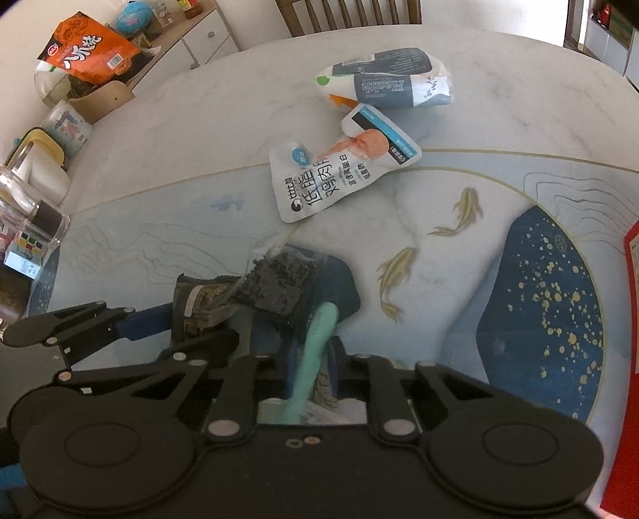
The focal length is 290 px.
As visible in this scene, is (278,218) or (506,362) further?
(278,218)

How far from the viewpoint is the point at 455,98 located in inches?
8.67

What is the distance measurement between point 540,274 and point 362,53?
316 millimetres

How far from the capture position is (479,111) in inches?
8.15

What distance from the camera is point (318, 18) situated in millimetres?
678

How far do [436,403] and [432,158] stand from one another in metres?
0.190

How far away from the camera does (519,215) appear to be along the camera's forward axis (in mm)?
164

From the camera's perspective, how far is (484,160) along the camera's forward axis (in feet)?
0.617

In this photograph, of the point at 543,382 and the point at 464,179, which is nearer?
the point at 543,382

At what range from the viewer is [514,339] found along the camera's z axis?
139 millimetres

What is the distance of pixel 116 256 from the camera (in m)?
0.262

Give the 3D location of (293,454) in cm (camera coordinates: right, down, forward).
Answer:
(-0.4, 3.5, 4.9)

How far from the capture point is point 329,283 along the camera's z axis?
185 millimetres

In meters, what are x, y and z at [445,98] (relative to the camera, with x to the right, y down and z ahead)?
(0.102, -0.133, 0.183)

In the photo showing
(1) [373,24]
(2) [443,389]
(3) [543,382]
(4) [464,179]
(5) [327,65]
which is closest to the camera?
(2) [443,389]

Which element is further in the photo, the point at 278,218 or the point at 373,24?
the point at 373,24

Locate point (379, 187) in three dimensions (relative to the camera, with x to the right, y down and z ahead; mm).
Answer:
(48, -61, 203)

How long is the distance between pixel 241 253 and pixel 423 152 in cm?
15.9

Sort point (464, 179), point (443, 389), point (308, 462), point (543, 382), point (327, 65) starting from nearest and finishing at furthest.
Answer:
point (308, 462) < point (443, 389) < point (543, 382) < point (464, 179) < point (327, 65)

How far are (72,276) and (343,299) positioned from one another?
33.1 centimetres

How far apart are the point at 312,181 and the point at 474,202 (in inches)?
4.56

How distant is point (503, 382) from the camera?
0.433 ft

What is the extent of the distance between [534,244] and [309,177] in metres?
0.163
